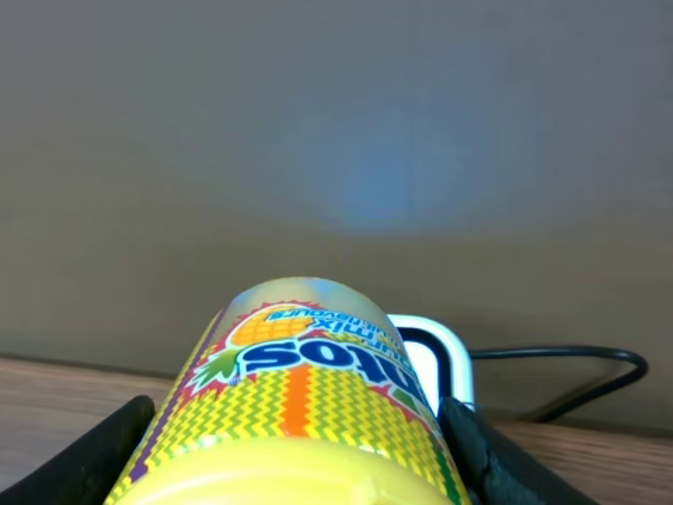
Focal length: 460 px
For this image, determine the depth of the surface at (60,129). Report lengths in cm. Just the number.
21.1
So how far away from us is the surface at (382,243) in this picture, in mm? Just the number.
226
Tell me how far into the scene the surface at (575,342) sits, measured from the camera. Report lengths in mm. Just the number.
247
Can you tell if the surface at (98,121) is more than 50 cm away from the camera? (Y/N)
N.
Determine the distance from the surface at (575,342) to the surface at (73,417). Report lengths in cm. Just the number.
30.8
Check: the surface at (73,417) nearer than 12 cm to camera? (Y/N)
N.
